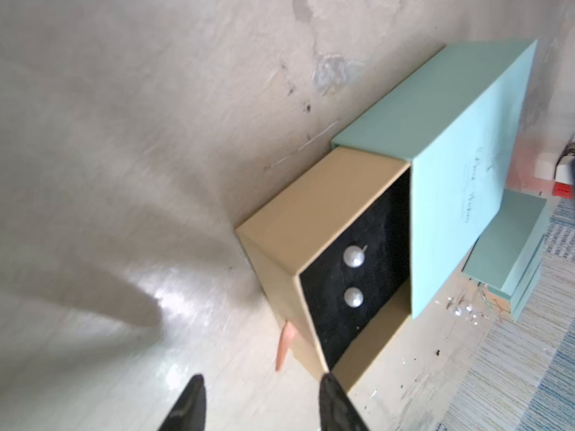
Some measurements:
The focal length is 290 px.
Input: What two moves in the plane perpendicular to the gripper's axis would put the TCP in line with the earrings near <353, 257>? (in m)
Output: Right by 0.036 meters and up by 0.022 meters.
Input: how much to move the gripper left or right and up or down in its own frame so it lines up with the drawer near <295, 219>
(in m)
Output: Right by 0.010 meters and up by 0.045 meters.
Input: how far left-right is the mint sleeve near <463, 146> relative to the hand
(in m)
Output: Right by 0.078 meters.
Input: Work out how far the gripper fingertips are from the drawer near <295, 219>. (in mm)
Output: Around 51 millimeters.
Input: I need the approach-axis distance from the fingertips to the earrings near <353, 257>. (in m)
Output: Around 0.037 meters.
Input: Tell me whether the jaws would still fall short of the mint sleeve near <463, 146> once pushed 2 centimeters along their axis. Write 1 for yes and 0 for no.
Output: 1
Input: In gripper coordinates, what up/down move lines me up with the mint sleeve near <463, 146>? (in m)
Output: Up by 0.060 meters.
